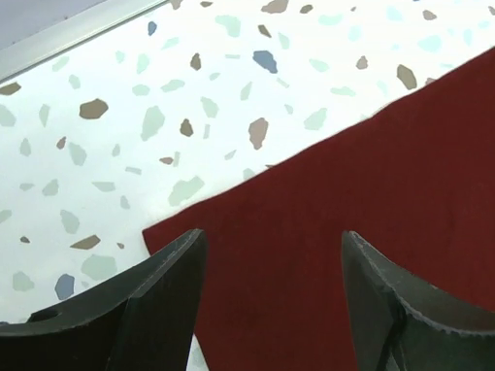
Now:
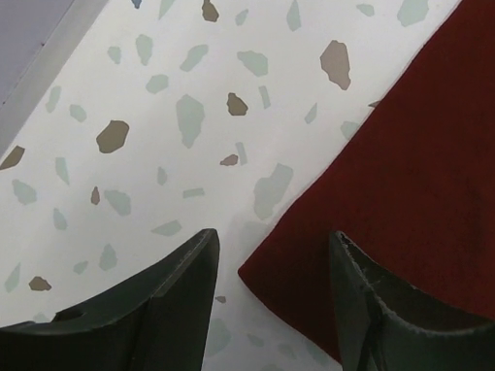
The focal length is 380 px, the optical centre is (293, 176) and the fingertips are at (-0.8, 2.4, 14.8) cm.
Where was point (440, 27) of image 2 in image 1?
[326, 139]
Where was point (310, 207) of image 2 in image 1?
[204, 210]
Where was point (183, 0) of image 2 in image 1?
[182, 46]
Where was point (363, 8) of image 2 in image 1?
[287, 107]
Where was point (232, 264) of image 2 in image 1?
[138, 225]
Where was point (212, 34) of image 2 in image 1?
[190, 77]
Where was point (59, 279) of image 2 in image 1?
[5, 188]
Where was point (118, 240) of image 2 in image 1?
[65, 179]
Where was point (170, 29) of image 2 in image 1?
[165, 60]
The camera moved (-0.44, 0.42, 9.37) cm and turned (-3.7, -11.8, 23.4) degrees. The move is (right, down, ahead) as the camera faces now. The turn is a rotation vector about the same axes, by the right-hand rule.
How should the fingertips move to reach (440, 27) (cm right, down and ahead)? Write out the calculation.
Match in image 1: (326, 139)
Lens distortion: small
With the camera's turn undone = (326, 139) rotated by (3.7, 11.8, -23.4) degrees = (382, 86)
Parallax in y = 86 - 27 = 59 px
Pixels from centre = 86 - 176 = -90 px
Depth = (focal length · move down - pixels from centre · move ahead) / parallax = (380 · 0.42 - (-90) · 9.37) / 59 = (159.6 - (-843.3)) / 59 = 1002.9 / 59 = 17.0 cm
Right of the camera = (x - centre x) · depth / focal length = (440 - 293) · 17.0 / 380 = 6.6 cm
Down from the camera = (y - centre y) · depth / focal length = (27 - 176) · 17.0 / 380 = -6.7 cm
From the fingertips = (right, down, depth) - fingertips = (6.6, -6.7, 17.0) - (-0.8, 2.4, 14.8) = (7.4, -9.1, 2.2) cm
Between the fingers? no
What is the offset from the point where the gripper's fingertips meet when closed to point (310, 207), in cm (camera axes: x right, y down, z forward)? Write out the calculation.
Match in image 1: (204, 210)
Lens distortion: small
With the camera's turn undone = (204, 210) rotated by (3.7, 11.8, -23.4) degrees = (297, 202)
Parallax in x = 297 - 310 = -13 px
Pixels from centre = 297 - 293 = 4 px
Depth = (focal length · move right - pixels from centre · move ahead) / parallax = (380 · (-0.44) - 4 · 9.37) / (-13) = (-167.2 - 37.48) / (-13) = -204.68 / (-13) = 15.7 cm
Right of the camera = (x - centre x) · depth / focal length = (310 - 293) · 15.7 / 380 = 0.7 cm
Down from the camera = (y - centre y) · depth / focal length = (207 - 176) · 15.7 / 380 = 1.3 cm
From the fingertips = (right, down, depth) - fingertips = (0.7, 1.3, 15.7) - (-0.8, 2.4, 14.8) = (1.5, -1.1, 0.9) cm
Between the fingers? maybe
